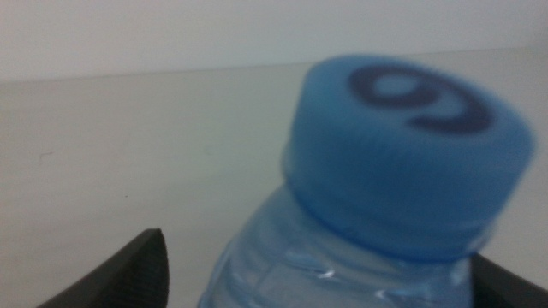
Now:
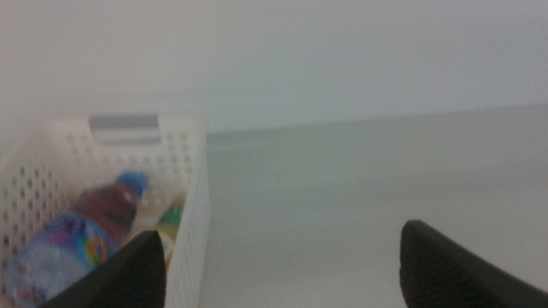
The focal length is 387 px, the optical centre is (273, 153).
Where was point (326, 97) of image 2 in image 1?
[144, 30]
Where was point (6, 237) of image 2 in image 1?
out of view
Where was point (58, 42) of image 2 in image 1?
out of view
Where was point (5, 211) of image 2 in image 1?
out of view
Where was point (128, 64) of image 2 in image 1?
out of view
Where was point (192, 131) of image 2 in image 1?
out of view
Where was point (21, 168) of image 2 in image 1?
out of view
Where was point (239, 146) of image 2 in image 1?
out of view
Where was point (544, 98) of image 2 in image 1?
[418, 58]
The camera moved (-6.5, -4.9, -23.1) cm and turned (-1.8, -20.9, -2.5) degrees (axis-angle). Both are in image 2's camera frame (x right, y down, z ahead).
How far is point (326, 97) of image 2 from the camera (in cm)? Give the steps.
In image 1: (144, 30)
Lens distortion: small
With the camera's turn undone = (144, 30) rotated by (1.8, 20.9, 2.5) degrees = (295, 20)
Parallax in y = 20 - 97 = -77 px
Pixels from centre = 20 - 153 = -133 px
Depth = (focal length · move down - pixels from centre · move ahead) / parallax = (387 · (-4.9) - (-133) · (-23.1)) / (-77) = (-1896.3 - 3072.3) / (-77) = -4968.6 / (-77) = 64.5 cm
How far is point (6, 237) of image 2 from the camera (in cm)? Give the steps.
In image 1: out of view, so can't triangulate
Depth by eye ≈ 36.0 cm
